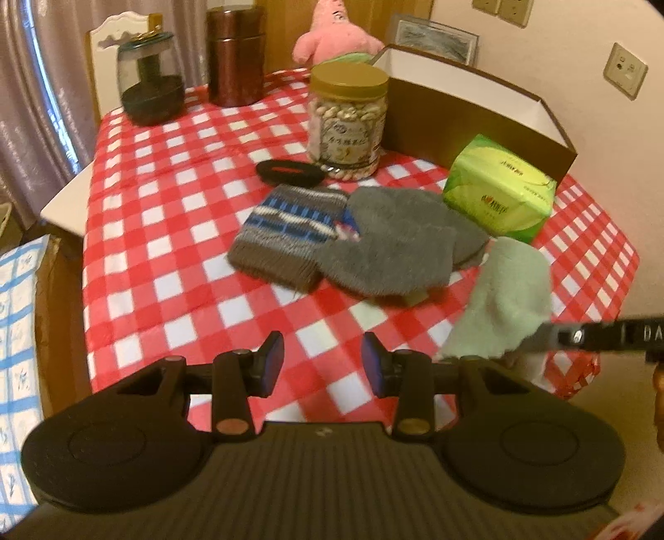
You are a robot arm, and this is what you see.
| point (106,421) camera distance | 0.052 meters |
| shallower of point (435,93) and point (157,153) | point (435,93) |
| point (410,99) camera range | 0.369 meters |
| point (247,297) / point (410,99) distance | 0.330 meters |
